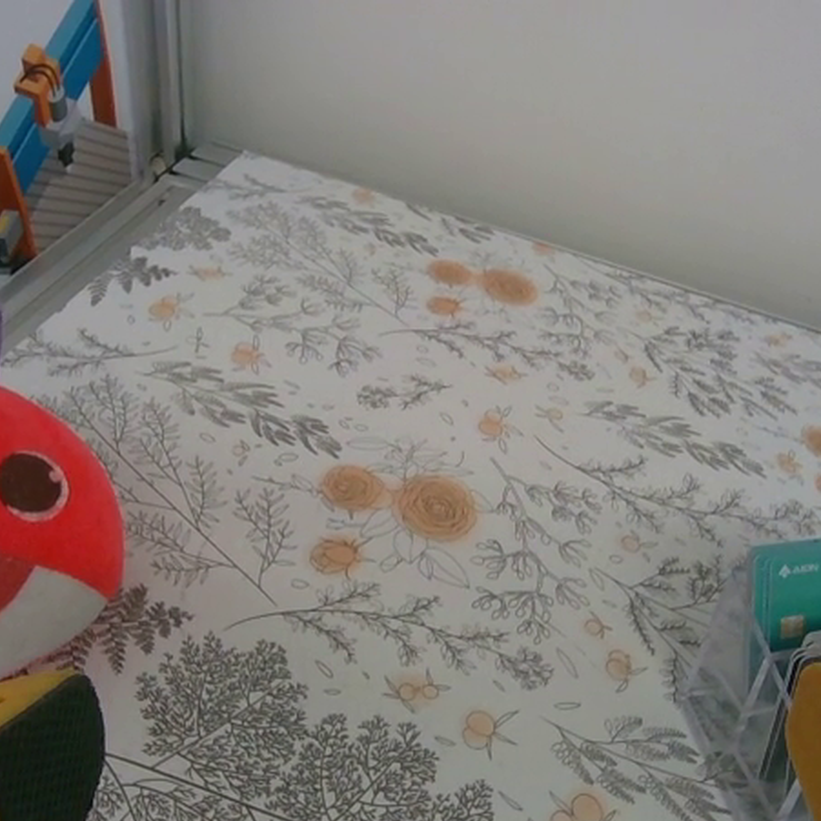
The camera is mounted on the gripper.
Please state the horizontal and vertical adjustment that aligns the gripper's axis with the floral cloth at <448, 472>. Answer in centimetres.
Move 0.6 centimetres to the right and 9.9 centimetres down.

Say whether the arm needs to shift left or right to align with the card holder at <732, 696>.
Right, judging by the image.

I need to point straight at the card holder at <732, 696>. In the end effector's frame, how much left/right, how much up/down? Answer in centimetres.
Aligning the claw with the card holder at <732, 696> in the end effector's frame takes 11.2 centimetres to the right and 13.2 centimetres down.

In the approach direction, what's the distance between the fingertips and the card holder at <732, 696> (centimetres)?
That'd be 13.3 centimetres.

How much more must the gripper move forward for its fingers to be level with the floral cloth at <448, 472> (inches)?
9.8 inches or so.

